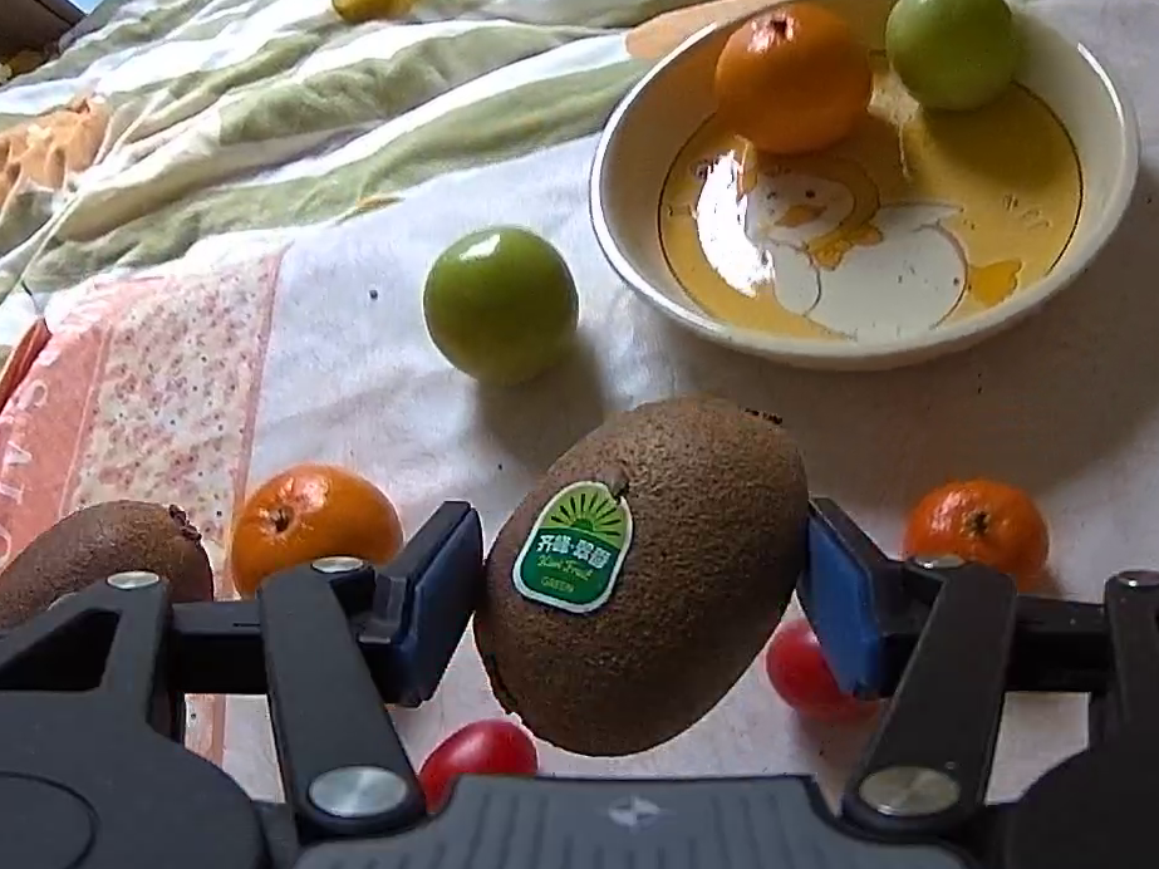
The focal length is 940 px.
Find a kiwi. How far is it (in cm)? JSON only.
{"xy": [711, 476], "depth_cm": 12.7}
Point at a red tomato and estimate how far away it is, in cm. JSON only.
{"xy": [480, 747], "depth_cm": 23.3}
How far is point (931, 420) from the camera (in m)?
0.284
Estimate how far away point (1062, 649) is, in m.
0.085
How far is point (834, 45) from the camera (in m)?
0.339
